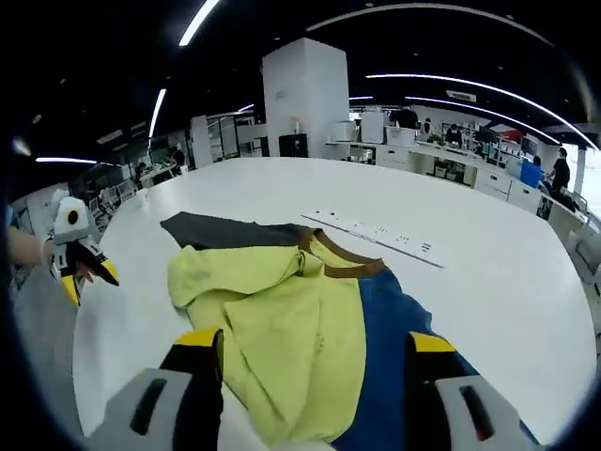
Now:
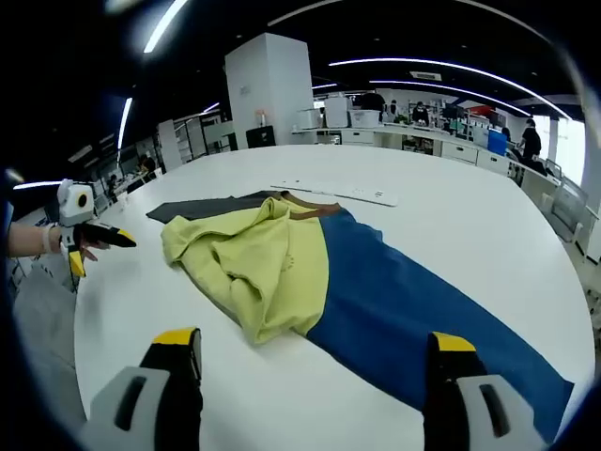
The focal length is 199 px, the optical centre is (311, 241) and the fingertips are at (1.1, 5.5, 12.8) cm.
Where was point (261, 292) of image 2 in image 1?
[283, 413]
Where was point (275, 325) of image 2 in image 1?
[296, 437]
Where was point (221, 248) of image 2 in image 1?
[235, 313]
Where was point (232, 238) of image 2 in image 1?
[250, 297]
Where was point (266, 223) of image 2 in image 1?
[293, 282]
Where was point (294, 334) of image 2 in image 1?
[316, 439]
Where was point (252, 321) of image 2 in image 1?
[271, 433]
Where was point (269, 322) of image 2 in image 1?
[290, 439]
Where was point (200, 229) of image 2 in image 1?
[211, 279]
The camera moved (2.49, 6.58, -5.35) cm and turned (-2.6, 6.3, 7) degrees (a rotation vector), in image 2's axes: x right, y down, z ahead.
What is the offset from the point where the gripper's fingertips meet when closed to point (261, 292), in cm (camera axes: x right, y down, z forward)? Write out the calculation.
Same point in image 1: (283, 413)
Lens distortion: too large to triangulate
Depth by eye ≈ 13.9 cm
Right of the camera ≈ -3.7 cm
Down from the camera ≈ 3.7 cm
Offset = (right, down, depth) - fingertips = (-3.7, 3.7, 13.9) - (1.1, 5.5, 12.8) = (-4.8, -1.8, 1.1) cm
Between the fingers? maybe
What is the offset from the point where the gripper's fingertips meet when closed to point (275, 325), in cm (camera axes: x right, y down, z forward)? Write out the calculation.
Same point in image 1: (296, 437)
Lens distortion: too large to triangulate
Depth by eye ≈ 14.5 cm
Right of the camera ≈ -2.8 cm
Down from the camera ≈ 6.6 cm
Offset = (right, down, depth) - fingertips = (-2.8, 6.6, 14.5) - (1.1, 5.5, 12.8) = (-3.9, 1.1, 1.7) cm
Between the fingers? no
